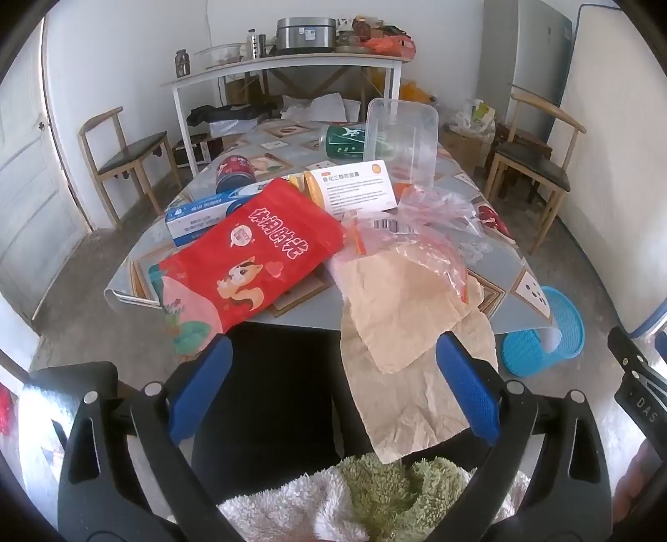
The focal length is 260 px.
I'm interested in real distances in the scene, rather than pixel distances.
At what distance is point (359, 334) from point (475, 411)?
0.147 m

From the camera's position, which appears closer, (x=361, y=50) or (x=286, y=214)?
(x=286, y=214)

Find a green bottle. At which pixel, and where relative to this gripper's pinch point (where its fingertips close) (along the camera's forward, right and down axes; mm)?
(345, 141), offset (341, 22, -283)

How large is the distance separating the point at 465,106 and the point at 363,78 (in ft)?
3.373

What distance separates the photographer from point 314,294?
26.1 cm

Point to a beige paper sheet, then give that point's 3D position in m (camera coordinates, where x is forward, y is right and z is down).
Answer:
[399, 308], at (0.232, 0.060, 0.040)

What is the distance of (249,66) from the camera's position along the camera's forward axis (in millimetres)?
857

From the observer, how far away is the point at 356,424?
0.658 ft

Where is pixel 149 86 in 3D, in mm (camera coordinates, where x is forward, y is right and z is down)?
(1138, -1351, -1309)

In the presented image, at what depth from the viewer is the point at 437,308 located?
0.746 feet

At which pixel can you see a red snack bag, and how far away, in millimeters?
(249, 259), 269 millimeters

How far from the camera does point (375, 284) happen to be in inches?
8.66

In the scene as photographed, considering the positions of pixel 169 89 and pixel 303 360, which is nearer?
pixel 303 360

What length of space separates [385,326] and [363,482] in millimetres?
143

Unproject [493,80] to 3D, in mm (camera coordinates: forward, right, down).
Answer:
(1381, 1298, -1517)

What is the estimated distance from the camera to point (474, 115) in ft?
5.314

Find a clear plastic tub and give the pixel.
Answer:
[402,138]

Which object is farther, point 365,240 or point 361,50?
point 361,50

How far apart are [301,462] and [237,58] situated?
1.659m

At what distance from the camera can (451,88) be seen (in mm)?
1763

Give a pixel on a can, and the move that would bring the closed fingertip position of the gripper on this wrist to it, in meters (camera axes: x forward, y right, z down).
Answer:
(234, 171), offset (0.204, -0.147, -0.172)

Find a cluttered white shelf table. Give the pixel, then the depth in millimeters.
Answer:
[292, 61], 838 millimeters

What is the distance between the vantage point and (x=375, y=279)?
21.8 centimetres
